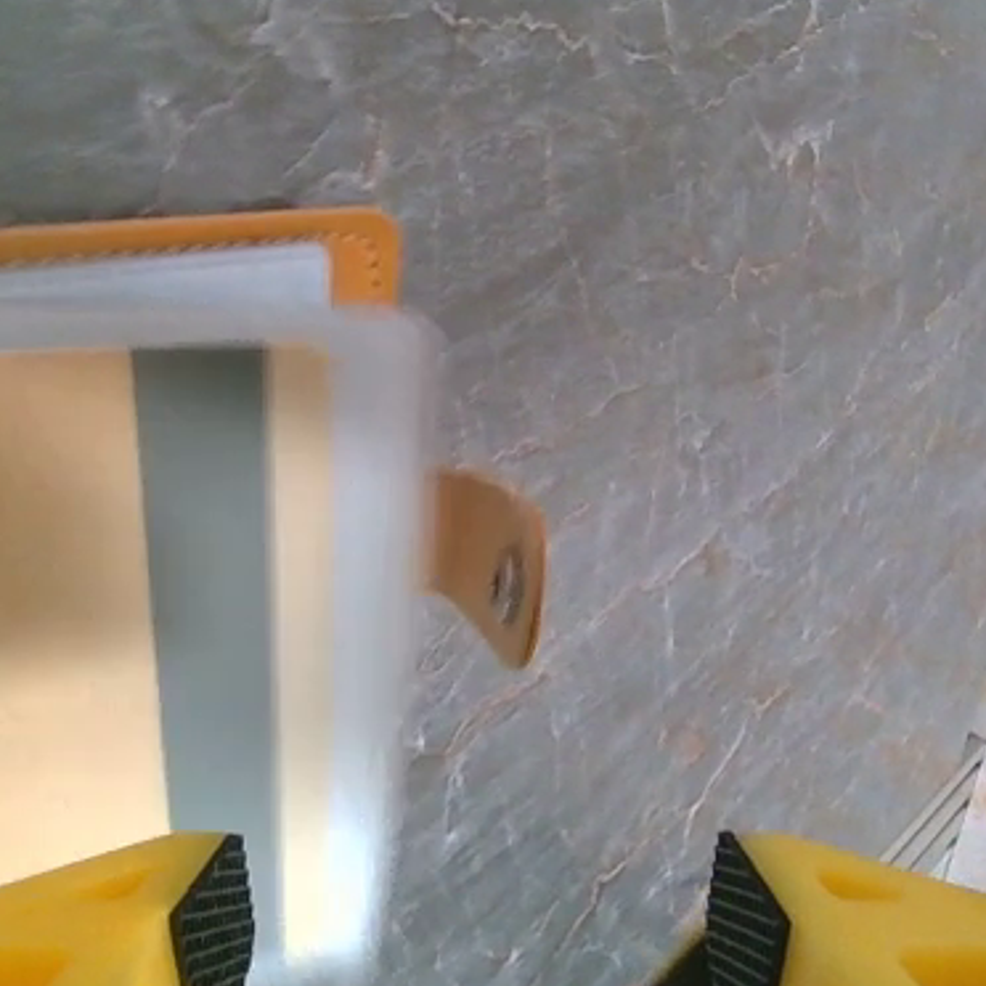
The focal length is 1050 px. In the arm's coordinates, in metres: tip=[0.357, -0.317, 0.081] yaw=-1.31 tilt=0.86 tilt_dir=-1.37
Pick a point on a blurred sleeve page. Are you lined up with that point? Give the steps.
Blurred sleeve page: pixel (292, 626)
Spot straight below the gripper: (131, 639)
Gap right in the picture: about 0.025 m
Gap up in the picture: about -0.013 m
Picture right, in the arm's axes = (cos(yaw), sin(yaw)) = (cos(-1.31), sin(-1.31)) = (0.258, -0.966)
Picture up, in the arm's axes = (-sin(yaw), cos(yaw)) = (0.966, 0.258)
Move = gap right * picture right + gap up * picture up = 0.025 * (0.258, -0.966) + (-0.013) * (0.966, 0.258) = (-0.006, -0.028) m
Target = tip + move = (0.357, -0.317) + (-0.006, -0.028) = (0.351, -0.345) m
Distance to move = sqrt((-0.006)^2 + (-0.028)^2) = 0.029 m
Lined up (within 0.02 m)? 0.029 >= 0.02, so no
